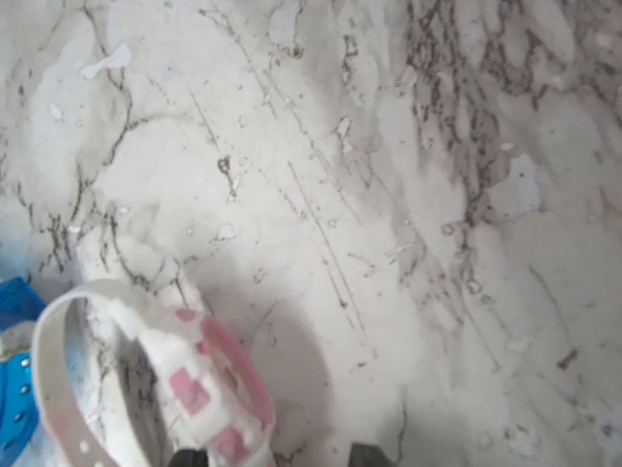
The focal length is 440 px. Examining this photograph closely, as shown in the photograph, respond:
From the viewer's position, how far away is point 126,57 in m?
0.13

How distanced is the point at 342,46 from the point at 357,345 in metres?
0.08

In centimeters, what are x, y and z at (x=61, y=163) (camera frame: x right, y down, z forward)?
(-7.3, -1.9, 11.9)

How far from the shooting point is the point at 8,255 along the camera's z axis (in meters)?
0.11

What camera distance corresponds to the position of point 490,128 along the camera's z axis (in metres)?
0.13

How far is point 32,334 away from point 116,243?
0.03 m

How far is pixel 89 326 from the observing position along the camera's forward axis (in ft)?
0.37

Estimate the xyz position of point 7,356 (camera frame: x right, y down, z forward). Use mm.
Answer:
(-69, 26, 93)

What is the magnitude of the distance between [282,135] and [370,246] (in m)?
0.04

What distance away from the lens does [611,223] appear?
126mm

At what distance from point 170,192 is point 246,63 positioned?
0.04 m

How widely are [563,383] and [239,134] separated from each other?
103 millimetres

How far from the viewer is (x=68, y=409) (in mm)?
106

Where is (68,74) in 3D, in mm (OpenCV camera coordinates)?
(-73, -45, 124)

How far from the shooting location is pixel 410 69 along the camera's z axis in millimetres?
130

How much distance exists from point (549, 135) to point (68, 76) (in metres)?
0.14

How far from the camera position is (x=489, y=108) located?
5.10 inches

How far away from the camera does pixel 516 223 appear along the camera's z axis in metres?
0.12
